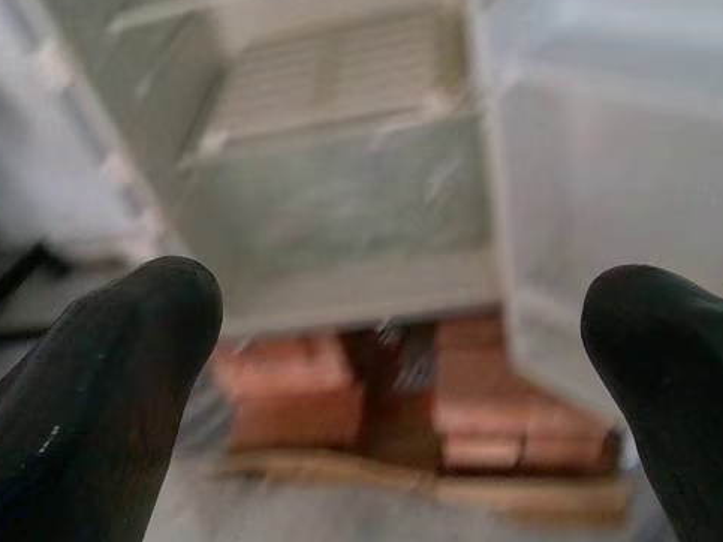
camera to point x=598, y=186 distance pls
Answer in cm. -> about 50.9cm
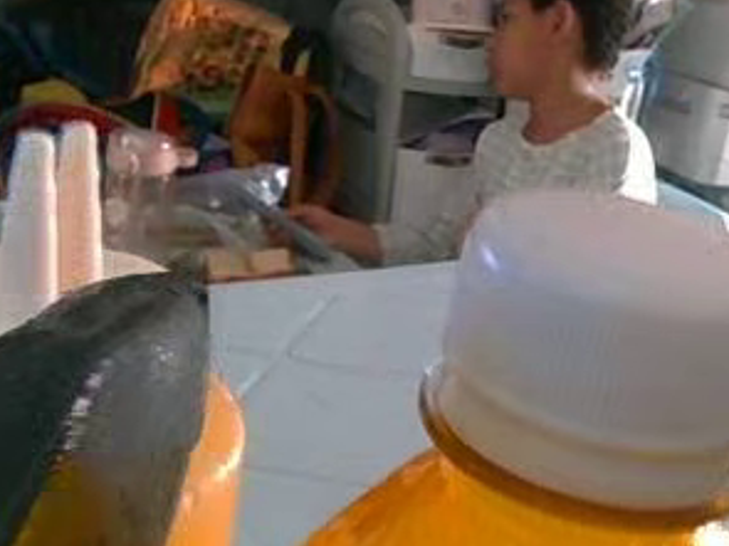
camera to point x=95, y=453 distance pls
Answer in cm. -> about 7.1cm
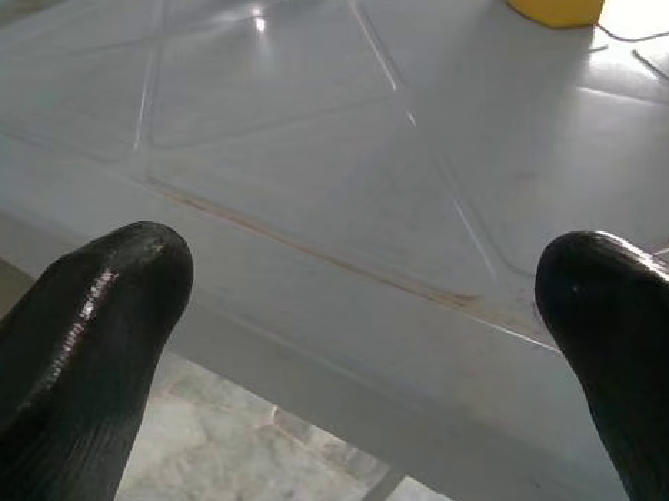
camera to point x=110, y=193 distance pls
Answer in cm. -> about 20.1cm
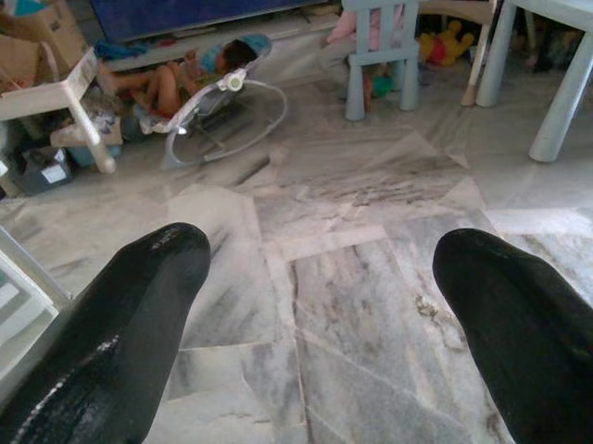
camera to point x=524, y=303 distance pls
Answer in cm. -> about 6.8cm
